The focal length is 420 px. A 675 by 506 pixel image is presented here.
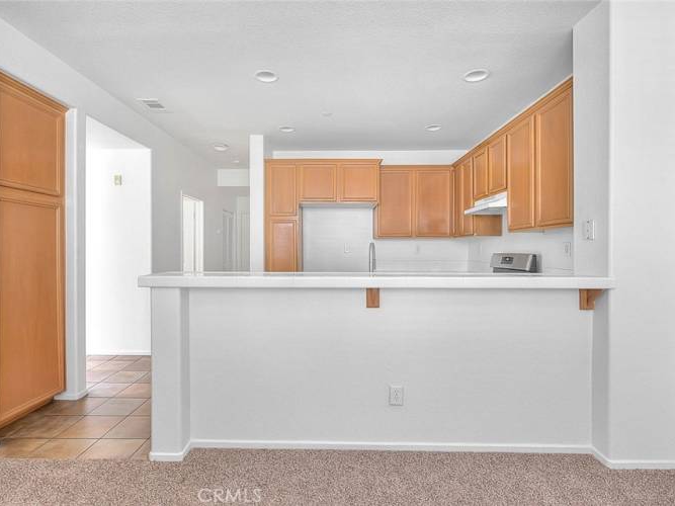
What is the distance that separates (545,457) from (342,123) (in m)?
3.20

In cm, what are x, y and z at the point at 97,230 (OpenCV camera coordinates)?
(-247, -23, 424)

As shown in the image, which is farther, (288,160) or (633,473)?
(288,160)

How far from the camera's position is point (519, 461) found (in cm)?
218

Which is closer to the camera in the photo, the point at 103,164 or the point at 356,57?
the point at 356,57

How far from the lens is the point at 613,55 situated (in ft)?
6.92

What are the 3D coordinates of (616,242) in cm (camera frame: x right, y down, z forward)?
(135, -5, 211)

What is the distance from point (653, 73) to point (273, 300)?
7.20ft

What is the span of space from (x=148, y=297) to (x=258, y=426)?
258 centimetres

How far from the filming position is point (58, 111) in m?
2.92

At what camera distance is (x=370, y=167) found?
4892 mm

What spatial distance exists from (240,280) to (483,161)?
9.58 ft

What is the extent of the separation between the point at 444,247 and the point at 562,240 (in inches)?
86.6

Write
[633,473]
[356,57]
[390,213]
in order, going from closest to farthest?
[633,473]
[356,57]
[390,213]

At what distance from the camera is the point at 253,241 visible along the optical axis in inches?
185

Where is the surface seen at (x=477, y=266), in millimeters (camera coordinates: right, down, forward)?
(1667, 163, 5139)

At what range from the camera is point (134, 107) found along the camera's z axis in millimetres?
3712

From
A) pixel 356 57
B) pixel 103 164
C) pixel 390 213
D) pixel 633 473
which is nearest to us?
pixel 633 473

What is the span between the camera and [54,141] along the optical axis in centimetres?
289

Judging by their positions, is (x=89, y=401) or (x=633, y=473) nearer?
(x=633, y=473)

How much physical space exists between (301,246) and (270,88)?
2075 mm

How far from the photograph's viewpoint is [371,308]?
2285 millimetres

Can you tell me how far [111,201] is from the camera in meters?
4.21
